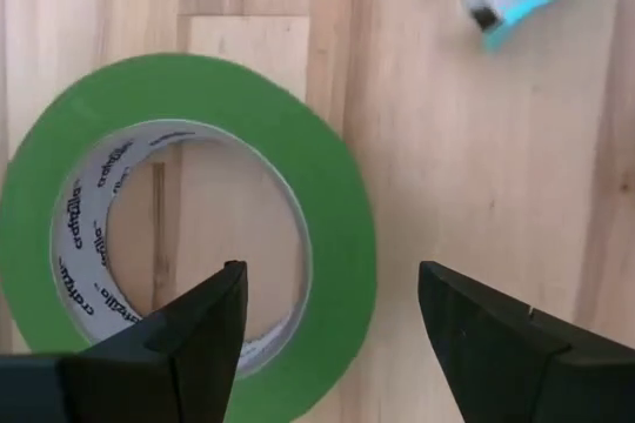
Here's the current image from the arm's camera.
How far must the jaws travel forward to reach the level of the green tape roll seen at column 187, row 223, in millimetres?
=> 31 millimetres
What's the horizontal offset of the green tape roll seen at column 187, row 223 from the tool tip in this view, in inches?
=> Left by 2.0 inches
